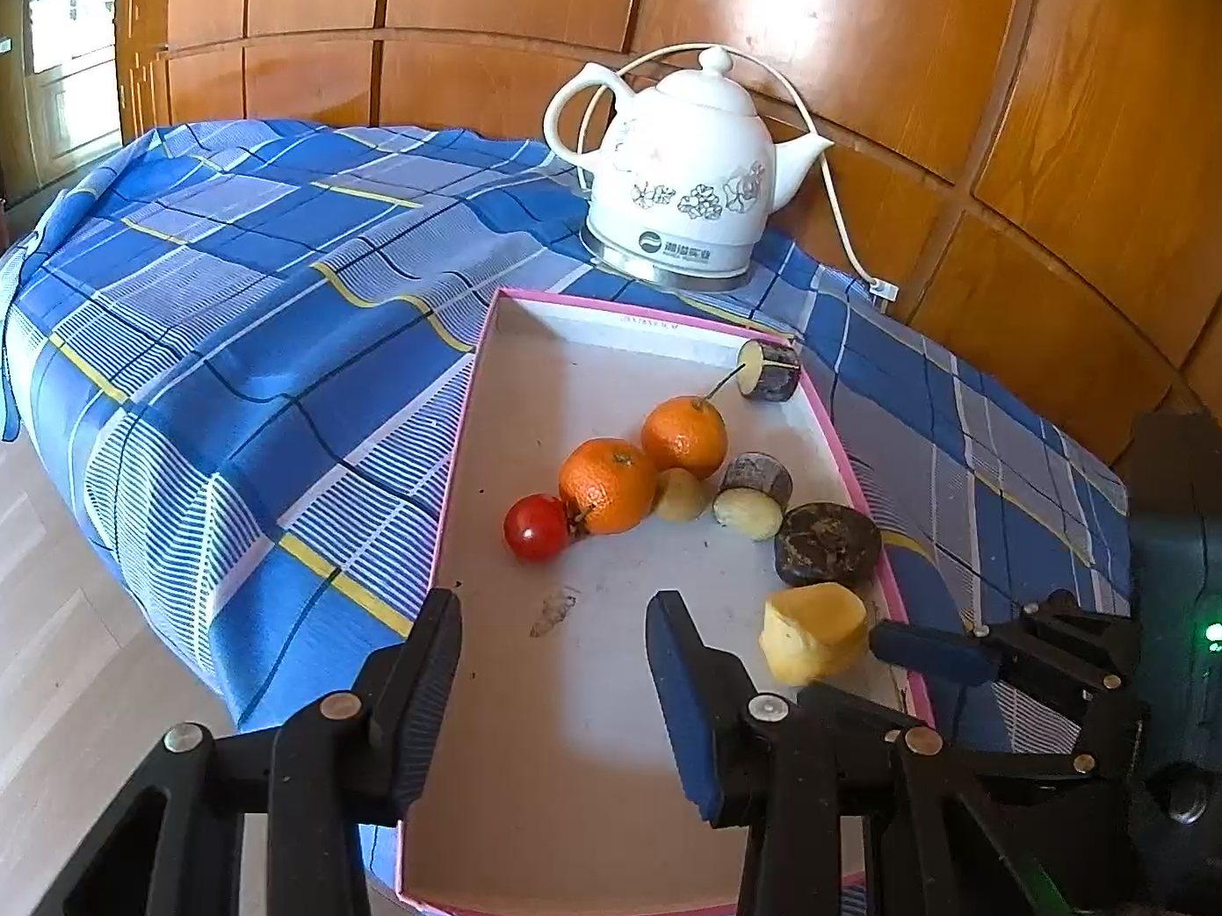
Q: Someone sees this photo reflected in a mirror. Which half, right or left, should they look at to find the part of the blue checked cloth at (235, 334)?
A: right
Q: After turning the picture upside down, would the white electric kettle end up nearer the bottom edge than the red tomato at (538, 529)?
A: yes
